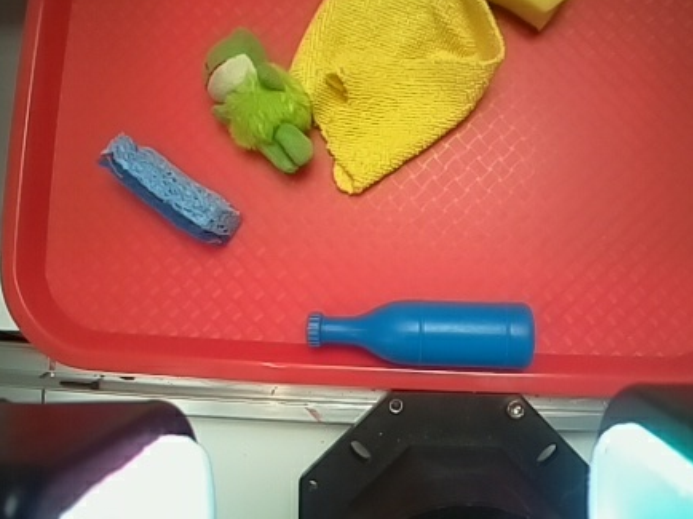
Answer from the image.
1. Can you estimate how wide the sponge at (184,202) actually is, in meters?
0.023 m
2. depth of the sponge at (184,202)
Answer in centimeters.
I'd estimate 25.8 cm.
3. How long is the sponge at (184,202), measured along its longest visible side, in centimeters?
It's about 7.5 cm long.
